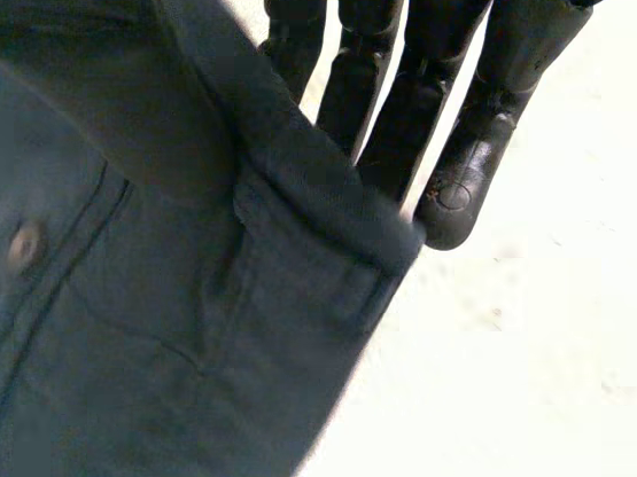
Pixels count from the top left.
The scene depth at the surface at (631, 123) is 0.590 m.
Relative to the camera, the surface at (366, 472) sits at a depth of 0.610 m.
Ranking the surface at (527, 245) and the surface at (482, 123) by depth, the farther comes out as the surface at (527, 245).
From the lens, the surface at (497, 436) is about 0.568 m away.
distance from the surface at (482, 123) to the surface at (584, 268) is roughly 0.232 m
The range from the camera to the surface at (422, 476) is 0.587 m.
